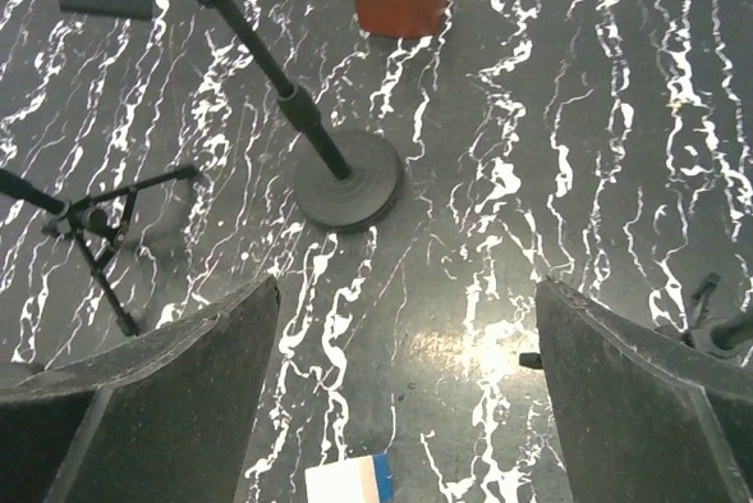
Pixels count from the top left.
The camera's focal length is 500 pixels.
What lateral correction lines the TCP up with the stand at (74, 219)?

Left by 30.1cm.

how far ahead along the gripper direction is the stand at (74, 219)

21.0cm.

